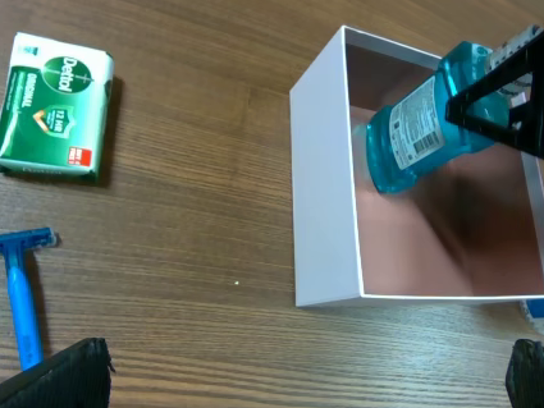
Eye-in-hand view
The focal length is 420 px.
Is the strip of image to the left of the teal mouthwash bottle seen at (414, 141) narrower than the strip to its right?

No.

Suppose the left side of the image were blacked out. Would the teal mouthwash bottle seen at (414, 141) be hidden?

No.

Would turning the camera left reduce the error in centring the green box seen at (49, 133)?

Yes.

